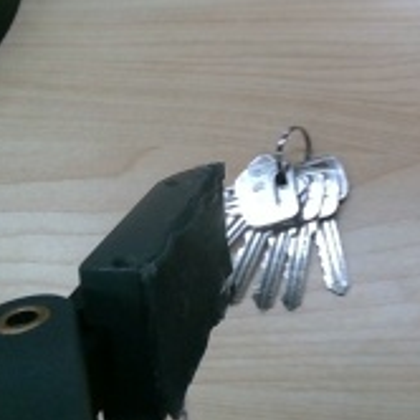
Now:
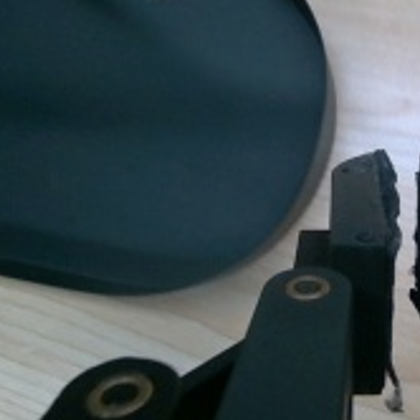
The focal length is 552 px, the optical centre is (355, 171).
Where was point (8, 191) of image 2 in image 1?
out of view
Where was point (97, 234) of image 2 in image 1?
out of view
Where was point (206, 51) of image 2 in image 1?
out of view
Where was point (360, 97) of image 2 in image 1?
out of view
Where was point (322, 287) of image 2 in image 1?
on the gripper
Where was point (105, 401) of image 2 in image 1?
on the gripper
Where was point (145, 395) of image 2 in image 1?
on the gripper
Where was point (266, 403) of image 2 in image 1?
on the gripper
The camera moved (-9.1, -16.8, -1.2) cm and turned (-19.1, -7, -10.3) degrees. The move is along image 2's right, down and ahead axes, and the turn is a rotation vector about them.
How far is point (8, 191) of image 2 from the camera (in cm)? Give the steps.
Same point in image 1: out of view, so can't triangulate
Estimated depth ≈ 24.3 cm
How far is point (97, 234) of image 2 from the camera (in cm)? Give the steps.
Same point in image 1: out of view, so can't triangulate
Estimated depth ≈ 23.7 cm
